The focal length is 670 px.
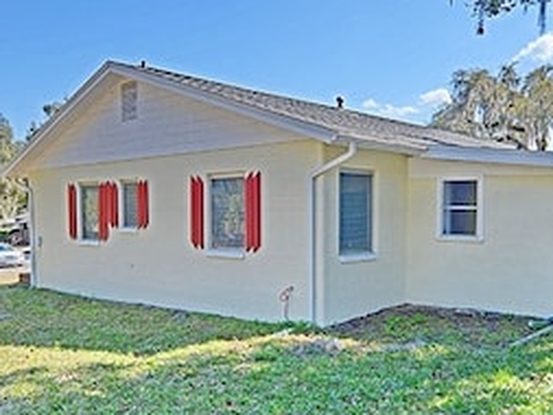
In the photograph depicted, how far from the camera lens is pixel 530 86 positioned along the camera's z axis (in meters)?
24.8

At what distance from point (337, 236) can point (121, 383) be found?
3.74 m

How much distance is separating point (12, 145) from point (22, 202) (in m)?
4.24

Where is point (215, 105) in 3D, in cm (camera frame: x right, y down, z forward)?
(-86, -142, 955)

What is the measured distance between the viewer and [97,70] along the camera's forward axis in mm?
11122

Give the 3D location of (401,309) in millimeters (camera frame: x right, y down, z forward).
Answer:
(1847, 1518, 9754)

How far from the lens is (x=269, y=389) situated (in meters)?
5.58

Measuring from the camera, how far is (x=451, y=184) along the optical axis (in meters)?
9.65

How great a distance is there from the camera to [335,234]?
8721 mm

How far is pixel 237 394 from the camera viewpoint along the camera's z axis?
548cm

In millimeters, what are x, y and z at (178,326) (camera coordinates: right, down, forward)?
(-1334, 1638, 9033)

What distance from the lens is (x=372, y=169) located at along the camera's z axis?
934 centimetres

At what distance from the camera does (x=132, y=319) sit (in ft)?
31.5

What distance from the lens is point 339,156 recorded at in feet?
28.4

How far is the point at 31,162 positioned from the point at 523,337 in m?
9.80

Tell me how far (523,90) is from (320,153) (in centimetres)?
1884
